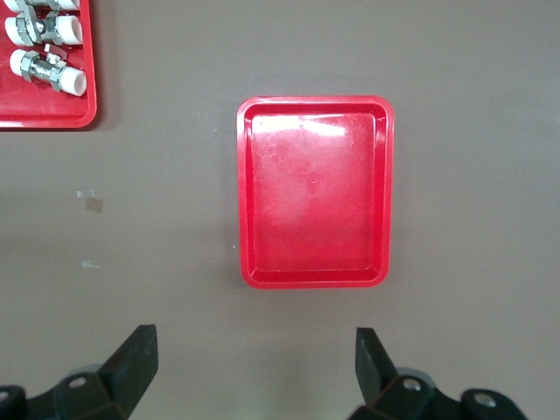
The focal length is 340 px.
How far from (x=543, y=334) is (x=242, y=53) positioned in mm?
779

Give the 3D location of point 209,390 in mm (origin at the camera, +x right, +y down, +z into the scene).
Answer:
(-144, 355, 665)

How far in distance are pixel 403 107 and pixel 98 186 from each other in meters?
0.559

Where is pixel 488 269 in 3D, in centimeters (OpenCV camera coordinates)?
(39.2, 10.9, 63.8)

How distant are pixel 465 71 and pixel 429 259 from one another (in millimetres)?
340

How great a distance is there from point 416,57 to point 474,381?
63.4 cm

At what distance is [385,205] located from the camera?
594 mm

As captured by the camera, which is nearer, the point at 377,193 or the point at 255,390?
the point at 377,193

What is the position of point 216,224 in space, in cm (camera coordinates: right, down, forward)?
(-11.9, 2.3, 61.6)

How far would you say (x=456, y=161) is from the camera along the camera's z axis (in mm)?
607

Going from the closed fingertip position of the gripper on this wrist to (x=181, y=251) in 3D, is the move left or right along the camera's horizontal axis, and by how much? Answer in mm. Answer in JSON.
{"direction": "left", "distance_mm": 174}

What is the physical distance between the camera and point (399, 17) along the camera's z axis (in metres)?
0.568

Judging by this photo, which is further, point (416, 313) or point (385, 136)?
point (416, 313)

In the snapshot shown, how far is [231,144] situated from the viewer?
23.42 inches

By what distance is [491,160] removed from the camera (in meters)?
0.608

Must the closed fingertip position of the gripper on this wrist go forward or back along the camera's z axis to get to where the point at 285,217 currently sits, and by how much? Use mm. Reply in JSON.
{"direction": "forward", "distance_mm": 452}

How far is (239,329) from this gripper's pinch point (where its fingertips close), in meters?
0.516

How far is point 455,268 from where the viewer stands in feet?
2.090

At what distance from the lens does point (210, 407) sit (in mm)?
671

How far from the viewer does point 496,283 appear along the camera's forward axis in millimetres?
643

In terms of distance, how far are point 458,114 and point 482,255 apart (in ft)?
0.872

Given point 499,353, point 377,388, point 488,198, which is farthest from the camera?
point 499,353

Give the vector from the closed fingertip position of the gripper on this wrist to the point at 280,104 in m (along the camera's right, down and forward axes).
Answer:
(0.008, -0.236, 0.395)

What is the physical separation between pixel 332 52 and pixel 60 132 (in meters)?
0.490

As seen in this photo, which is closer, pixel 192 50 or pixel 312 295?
pixel 192 50

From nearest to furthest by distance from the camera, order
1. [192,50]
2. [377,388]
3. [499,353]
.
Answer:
[377,388] < [192,50] < [499,353]

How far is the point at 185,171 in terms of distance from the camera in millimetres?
600
